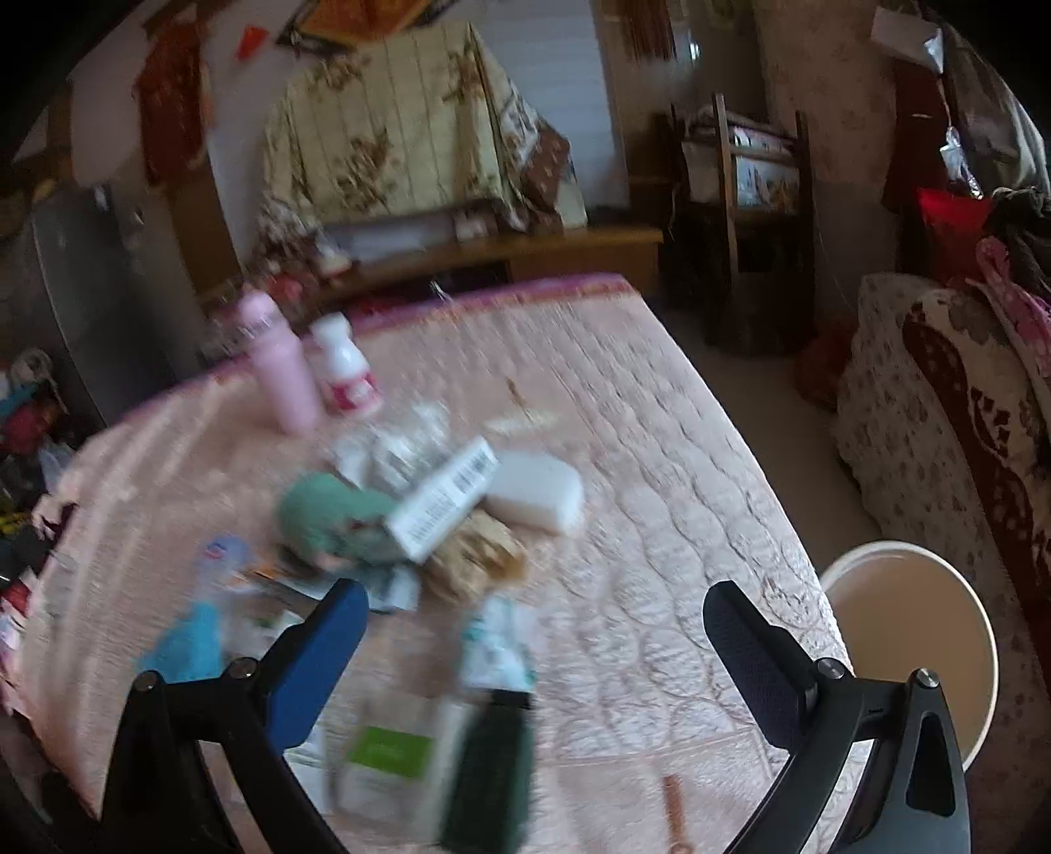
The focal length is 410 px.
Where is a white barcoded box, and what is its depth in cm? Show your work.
Location: (447, 493)
Endpoints: (424, 478), (464, 517)
Apparent size = √((464 − 424)² + (517 − 478)²) = 56 px
Real size ≈ 3.4 cm
Depth = focal length × real size ÷ apparent size = 410 × 3.4 ÷ 56 = 24.9 cm
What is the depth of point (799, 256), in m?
1.063
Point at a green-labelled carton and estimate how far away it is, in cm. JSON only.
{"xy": [388, 756], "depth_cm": 14.6}
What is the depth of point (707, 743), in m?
0.148
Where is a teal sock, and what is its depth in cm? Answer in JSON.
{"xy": [329, 519], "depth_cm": 19.8}
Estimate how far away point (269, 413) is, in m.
0.478
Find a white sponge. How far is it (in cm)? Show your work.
Location: (536, 490)
Endpoints: (492, 480), (584, 502)
Apparent size = √((584 − 492)² + (502 − 480)²) = 95 px
Real size ≈ 6.2 cm
Depth = focal length × real size ÷ apparent size = 410 × 6.2 ÷ 95 = 26.8 cm
